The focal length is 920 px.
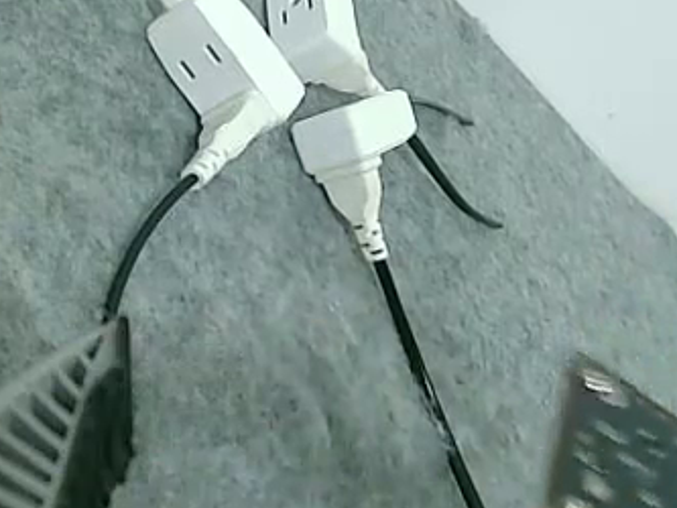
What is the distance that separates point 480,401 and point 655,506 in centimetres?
24.1

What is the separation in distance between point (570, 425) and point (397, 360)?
0.191 meters

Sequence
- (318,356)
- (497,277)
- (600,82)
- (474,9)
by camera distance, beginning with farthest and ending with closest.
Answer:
1. (600,82)
2. (474,9)
3. (497,277)
4. (318,356)

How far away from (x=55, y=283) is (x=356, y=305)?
143 mm

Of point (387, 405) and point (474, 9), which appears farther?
point (474, 9)

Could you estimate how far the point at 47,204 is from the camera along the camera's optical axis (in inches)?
9.07

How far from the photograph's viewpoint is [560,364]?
19.47 inches

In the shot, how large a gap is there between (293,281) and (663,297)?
1.491 feet

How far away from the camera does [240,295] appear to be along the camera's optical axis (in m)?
0.288

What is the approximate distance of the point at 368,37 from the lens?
432mm

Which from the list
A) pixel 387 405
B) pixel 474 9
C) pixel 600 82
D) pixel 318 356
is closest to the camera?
pixel 318 356

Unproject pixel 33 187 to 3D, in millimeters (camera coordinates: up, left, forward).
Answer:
(17, 78, 228)

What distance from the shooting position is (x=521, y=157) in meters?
0.553

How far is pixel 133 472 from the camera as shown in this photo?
229 mm

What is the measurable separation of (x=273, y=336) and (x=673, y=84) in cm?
43.2

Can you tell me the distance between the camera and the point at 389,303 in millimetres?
362

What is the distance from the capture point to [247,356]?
0.921 ft

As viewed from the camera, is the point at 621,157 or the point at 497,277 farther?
the point at 621,157

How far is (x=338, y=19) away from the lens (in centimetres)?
34.4

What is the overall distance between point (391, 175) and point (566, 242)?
0.643ft

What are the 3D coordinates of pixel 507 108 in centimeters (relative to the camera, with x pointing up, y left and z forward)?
(8.8, -10.0, 56.2)

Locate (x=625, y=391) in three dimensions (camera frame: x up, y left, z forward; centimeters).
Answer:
(-2.4, -5.1, 17.6)

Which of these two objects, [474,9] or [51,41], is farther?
[474,9]
